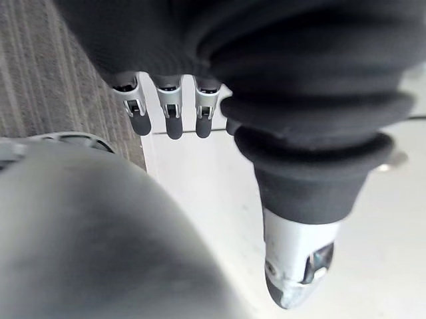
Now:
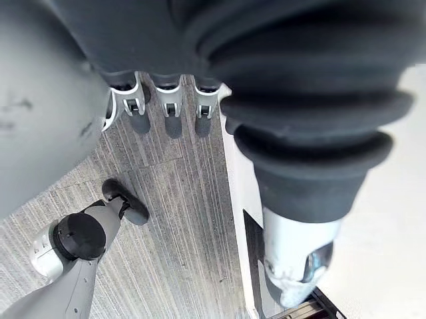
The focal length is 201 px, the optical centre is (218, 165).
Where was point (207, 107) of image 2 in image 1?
on the gripper
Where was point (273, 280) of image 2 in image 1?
on the gripper
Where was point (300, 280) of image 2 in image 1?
on the gripper
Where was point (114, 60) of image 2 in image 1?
on the gripper
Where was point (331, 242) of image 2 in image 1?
on the gripper
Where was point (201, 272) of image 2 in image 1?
out of view
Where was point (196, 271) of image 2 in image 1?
out of view
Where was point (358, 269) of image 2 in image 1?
out of view
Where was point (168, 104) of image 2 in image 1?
on the gripper
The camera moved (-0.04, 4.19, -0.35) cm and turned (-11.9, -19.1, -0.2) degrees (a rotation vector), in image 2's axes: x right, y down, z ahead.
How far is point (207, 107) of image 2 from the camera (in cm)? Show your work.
Match in image 1: it moves with the camera, so can't triangulate
Estimated depth ≈ 15.3 cm
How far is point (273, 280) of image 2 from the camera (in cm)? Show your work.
Match in image 1: it moves with the camera, so can't triangulate
Estimated depth ≈ 7.4 cm
